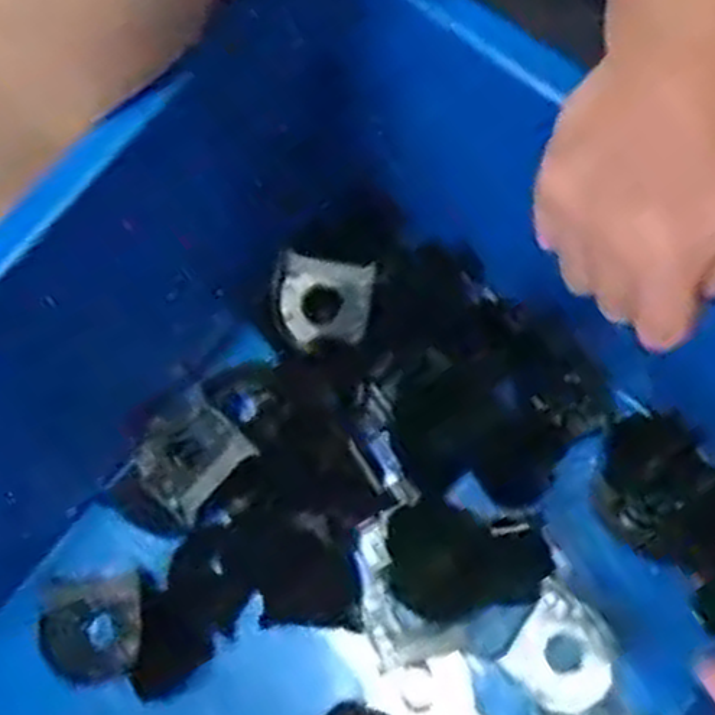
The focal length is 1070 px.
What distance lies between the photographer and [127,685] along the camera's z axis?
670mm

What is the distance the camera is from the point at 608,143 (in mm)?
420

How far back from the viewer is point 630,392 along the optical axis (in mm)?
697

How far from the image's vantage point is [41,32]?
0.381m

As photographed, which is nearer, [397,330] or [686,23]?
[686,23]

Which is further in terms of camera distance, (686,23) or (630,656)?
(630,656)

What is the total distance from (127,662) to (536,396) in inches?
11.95

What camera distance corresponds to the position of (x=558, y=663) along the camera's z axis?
0.652 metres

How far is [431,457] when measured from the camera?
2.272 feet

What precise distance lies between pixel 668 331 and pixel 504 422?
0.906 feet

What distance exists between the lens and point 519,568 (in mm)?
671

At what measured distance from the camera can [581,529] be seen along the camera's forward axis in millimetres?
678

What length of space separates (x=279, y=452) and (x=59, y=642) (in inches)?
6.82

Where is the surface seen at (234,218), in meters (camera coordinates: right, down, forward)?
(-0.074, -0.084, 0.649)

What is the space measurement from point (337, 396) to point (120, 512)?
15.1 cm

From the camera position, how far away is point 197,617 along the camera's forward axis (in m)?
0.677

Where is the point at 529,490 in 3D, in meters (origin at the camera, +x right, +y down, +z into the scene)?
(0.110, 0.085, 0.687)

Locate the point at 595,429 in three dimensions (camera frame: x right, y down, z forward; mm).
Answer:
(155, 47, 695)

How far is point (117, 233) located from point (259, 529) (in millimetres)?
203

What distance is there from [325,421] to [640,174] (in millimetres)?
327

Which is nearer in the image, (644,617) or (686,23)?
(686,23)
